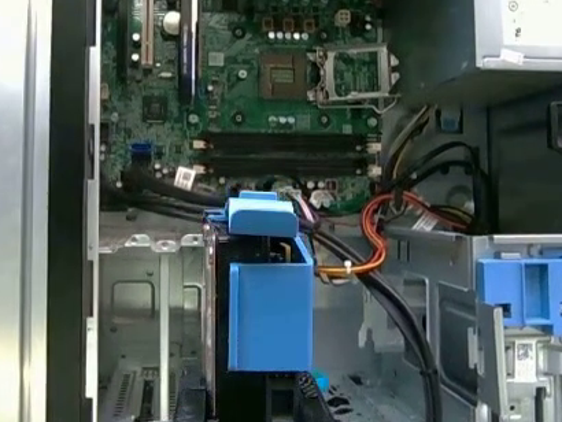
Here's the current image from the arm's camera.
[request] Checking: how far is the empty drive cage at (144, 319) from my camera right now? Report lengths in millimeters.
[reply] Roughly 459 mm from the viewpoint.
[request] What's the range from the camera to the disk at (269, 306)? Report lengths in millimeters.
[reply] It's about 131 mm away.
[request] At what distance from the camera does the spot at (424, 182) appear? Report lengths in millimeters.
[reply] I'd estimate 504 mm.
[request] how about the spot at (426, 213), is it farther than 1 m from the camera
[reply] No.
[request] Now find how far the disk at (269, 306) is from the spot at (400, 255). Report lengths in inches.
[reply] Looks like 13.1 in.
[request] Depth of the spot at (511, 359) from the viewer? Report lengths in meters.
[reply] 0.350 m or so.
